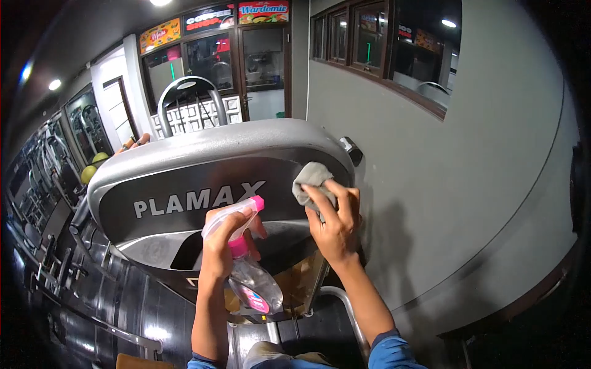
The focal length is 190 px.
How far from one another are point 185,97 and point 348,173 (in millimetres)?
1675

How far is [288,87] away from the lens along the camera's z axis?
220.4cm

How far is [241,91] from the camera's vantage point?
7.127 ft

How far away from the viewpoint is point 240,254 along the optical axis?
23.3 centimetres

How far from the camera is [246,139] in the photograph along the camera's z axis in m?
0.255

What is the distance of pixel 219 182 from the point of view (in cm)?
28.6

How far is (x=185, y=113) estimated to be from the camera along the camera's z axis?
2229 millimetres

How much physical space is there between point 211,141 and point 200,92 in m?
1.631

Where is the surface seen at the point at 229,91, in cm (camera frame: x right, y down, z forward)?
(-110.2, -164.0, 274.2)

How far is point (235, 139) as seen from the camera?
9.95 inches

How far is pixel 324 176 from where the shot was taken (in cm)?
27.2

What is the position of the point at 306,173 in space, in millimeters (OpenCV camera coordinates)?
(16, -23, 271)

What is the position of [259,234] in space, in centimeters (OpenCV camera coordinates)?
(-4.7, 6.0, 24.4)

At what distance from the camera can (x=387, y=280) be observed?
0.843m

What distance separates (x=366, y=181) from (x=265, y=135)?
97.4 centimetres
